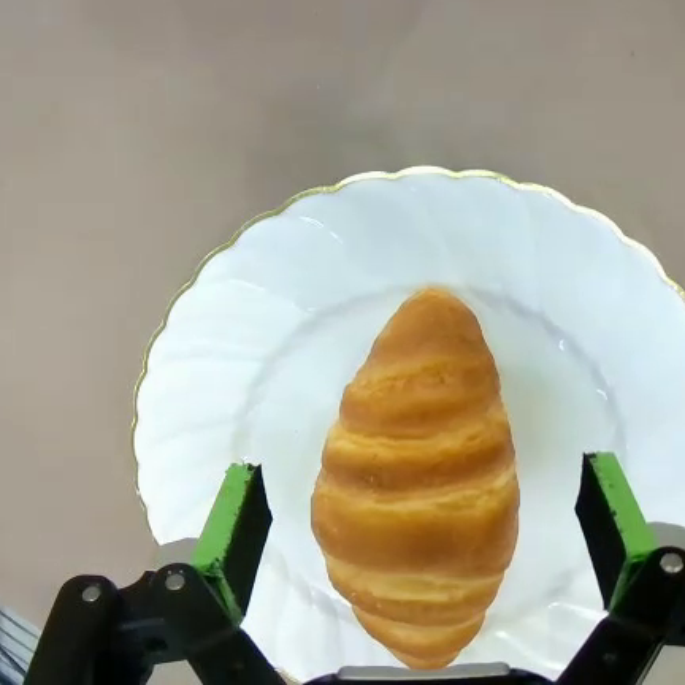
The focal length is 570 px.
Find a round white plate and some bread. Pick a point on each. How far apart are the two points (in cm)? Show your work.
Round white plate: pixel (268, 336), depth ≈ 19.3 cm
Bread: pixel (417, 471), depth ≈ 16.4 cm
Gap in the image plane ≈ 6.3 cm
Depth gap = 19.3 - 16.4 = 2.9 cm
Straight-line distance = √(gap in the image plane² + depth gap²) = √(6.3² + 2.9²) = 6.9 cm
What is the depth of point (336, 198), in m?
0.178
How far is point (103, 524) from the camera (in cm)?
22.4
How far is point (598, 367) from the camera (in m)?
0.188
